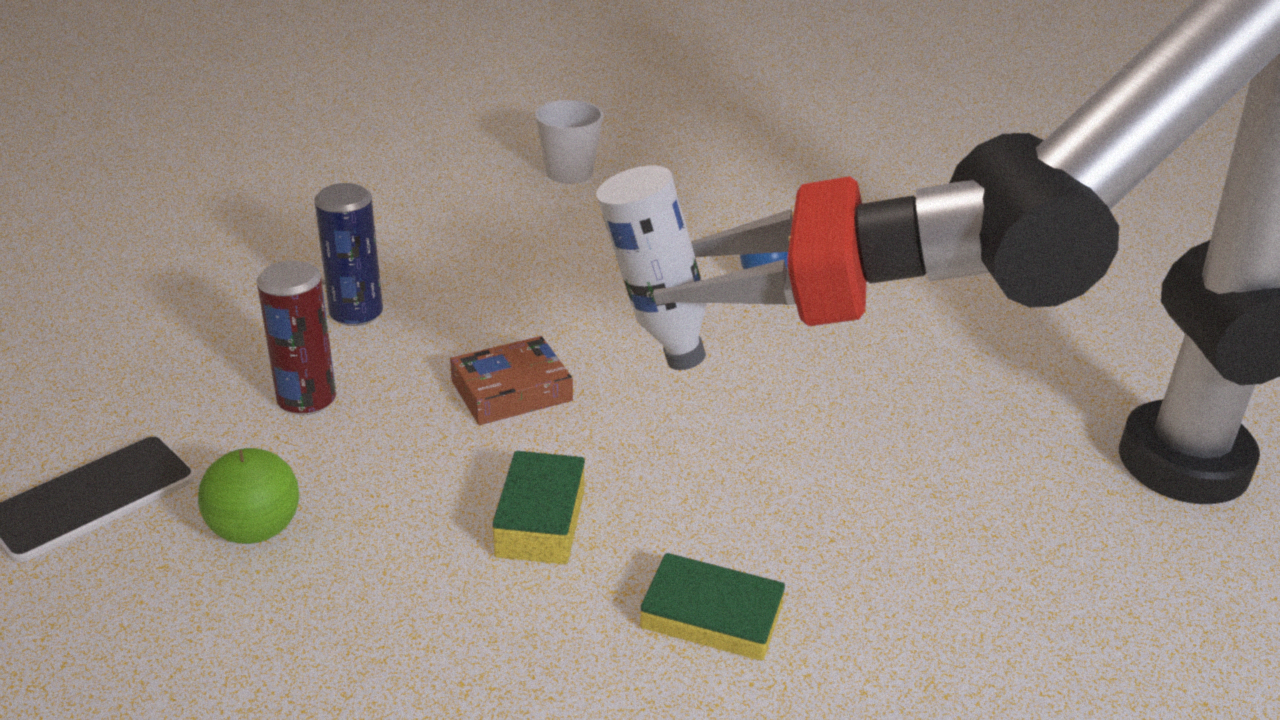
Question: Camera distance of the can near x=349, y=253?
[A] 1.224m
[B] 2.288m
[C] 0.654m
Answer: [A]

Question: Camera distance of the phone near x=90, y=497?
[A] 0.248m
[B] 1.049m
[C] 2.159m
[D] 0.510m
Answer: [B]

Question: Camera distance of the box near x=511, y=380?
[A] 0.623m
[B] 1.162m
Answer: [B]

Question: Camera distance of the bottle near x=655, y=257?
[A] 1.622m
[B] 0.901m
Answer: [B]

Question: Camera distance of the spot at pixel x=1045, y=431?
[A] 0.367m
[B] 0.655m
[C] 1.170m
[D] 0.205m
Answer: [C]

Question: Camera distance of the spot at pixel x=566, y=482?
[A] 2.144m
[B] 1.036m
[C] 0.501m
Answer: [B]

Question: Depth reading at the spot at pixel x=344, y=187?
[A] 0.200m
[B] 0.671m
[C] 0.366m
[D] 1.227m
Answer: [D]

